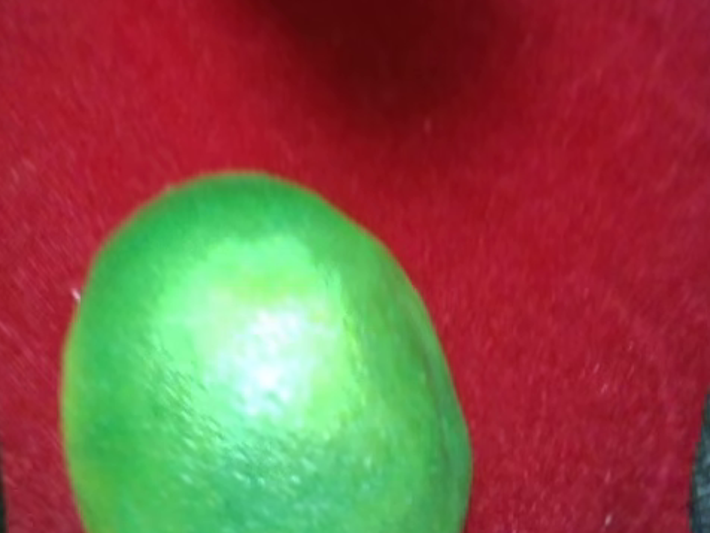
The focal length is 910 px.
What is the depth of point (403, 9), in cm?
20.2
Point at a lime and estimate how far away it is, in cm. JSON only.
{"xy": [267, 391], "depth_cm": 12.5}
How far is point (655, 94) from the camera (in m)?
0.209
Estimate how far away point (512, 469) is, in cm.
19.2
